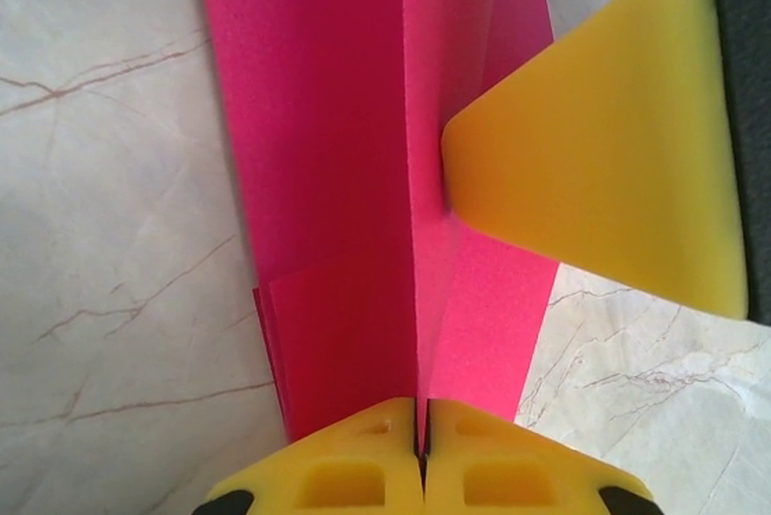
Question: How far laterally do the gripper fingers have to travel to be aligned with the pink paper seen at [330, 97]? Answer in inches. Tell me briefly.
Answer: Approximately 0.6 inches to the left.

Question: Teleop check — nudging the hand 2 inches forward, would it still be short of the pink paper seen at [330, 97]?
Answer: no

